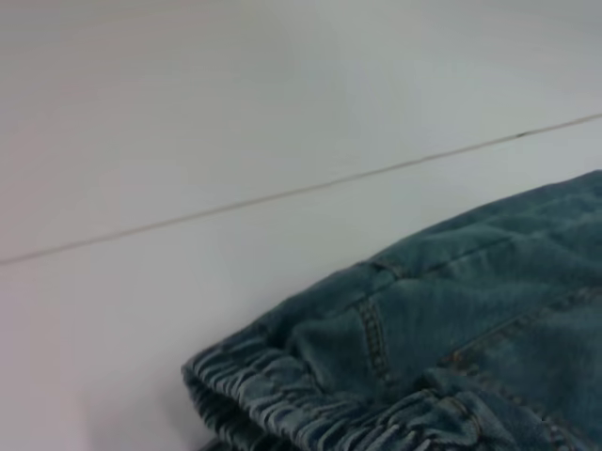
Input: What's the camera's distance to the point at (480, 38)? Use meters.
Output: That's 0.724 m.
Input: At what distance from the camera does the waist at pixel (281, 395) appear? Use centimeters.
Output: About 25.6 cm from the camera.
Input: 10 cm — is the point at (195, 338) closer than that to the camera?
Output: No.
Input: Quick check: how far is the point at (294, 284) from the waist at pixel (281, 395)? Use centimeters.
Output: Best guess: 10.7 cm.
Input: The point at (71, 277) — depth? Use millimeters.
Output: It's roughly 342 mm from the lens.
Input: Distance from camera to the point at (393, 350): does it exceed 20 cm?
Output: Yes.
